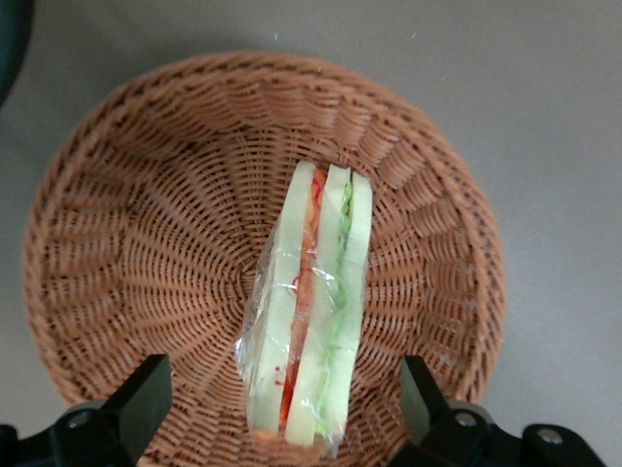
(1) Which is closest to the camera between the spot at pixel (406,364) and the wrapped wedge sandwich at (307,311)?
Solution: The spot at pixel (406,364) is closer.
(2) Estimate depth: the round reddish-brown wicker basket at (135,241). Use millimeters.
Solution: Maybe 279 mm.
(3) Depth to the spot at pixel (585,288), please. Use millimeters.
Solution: Close to 277 mm.
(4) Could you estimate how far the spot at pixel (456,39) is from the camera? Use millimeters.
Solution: About 249 mm from the camera.
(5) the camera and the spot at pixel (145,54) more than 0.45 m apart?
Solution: nope
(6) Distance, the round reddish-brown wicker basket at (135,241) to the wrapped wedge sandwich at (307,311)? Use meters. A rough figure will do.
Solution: Roughly 0.15 m in a straight line.
